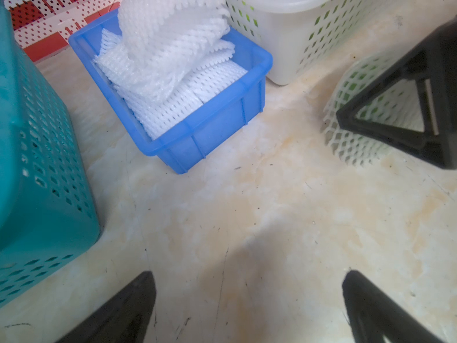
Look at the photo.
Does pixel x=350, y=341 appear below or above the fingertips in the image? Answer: Below
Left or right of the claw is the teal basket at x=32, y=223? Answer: Left
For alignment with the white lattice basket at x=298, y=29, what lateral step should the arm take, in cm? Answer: Right by 3.9 centimeters
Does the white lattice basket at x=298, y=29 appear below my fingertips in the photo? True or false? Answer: False
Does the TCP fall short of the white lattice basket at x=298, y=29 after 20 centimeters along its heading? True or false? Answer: False
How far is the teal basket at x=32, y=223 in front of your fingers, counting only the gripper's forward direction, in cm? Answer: 2.5 centimeters
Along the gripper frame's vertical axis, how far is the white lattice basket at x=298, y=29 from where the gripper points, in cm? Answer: Up by 11.2 centimeters
